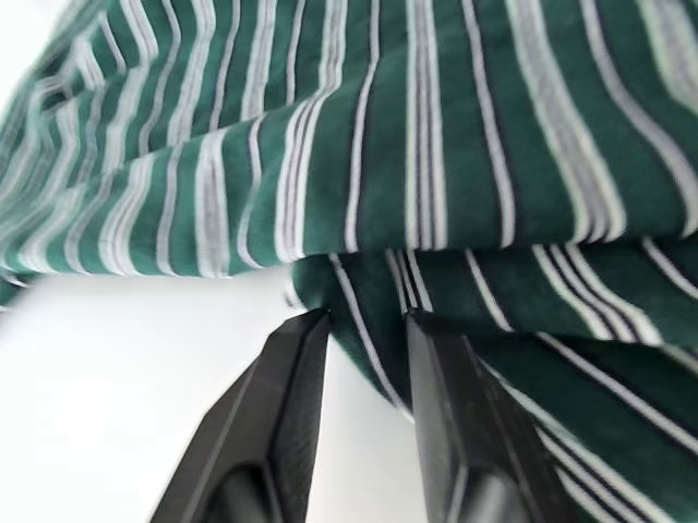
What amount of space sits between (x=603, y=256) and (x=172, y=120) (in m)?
0.182

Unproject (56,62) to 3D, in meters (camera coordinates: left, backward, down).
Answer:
(0.197, -0.212, -0.145)

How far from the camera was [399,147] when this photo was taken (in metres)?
0.098

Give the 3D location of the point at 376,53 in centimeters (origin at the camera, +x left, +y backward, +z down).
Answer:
(-0.7, -12.1, -8.4)

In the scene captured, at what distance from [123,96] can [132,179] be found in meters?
0.061

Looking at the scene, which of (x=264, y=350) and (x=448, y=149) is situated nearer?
(x=264, y=350)

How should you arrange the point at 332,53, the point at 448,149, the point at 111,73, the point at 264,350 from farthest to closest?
the point at 111,73 > the point at 332,53 > the point at 448,149 > the point at 264,350

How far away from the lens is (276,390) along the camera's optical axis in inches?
2.44

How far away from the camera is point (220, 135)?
139 mm

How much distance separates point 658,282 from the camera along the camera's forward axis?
8.4 cm

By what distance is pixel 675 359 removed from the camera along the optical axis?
0.085 meters

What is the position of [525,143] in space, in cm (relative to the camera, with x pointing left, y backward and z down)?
(-4.7, -9.3, -3.9)

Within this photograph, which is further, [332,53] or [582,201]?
[332,53]

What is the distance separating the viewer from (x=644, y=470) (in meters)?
0.082

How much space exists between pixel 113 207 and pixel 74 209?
24 mm

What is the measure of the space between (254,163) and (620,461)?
14.3cm

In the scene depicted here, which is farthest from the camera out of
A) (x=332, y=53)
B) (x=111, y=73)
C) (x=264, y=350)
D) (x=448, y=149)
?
(x=111, y=73)

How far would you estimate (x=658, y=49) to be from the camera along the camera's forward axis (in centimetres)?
9.0

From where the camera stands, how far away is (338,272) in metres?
0.096

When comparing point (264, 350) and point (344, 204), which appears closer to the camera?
point (264, 350)

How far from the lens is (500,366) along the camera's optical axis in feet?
0.302
